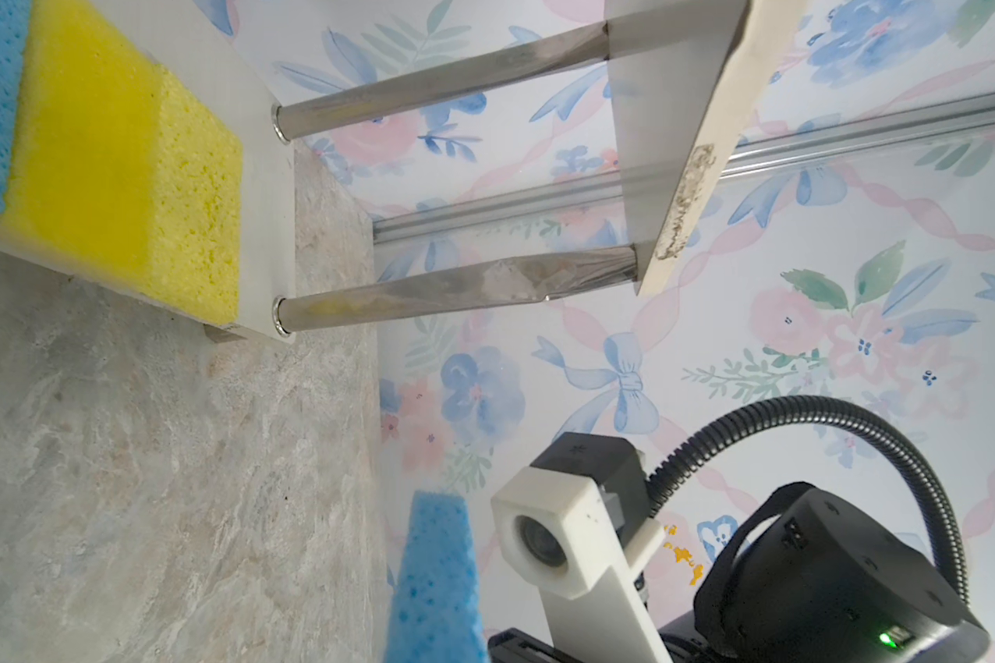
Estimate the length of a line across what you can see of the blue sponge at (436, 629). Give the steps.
Real size ≈ 1.4 cm
Opposite edges: (388, 637), (480, 623)
Size in the image = √((480 − 388)² + (637 − 623)²) = 93 px
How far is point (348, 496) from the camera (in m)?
0.66
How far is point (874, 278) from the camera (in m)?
0.70
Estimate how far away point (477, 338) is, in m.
0.85
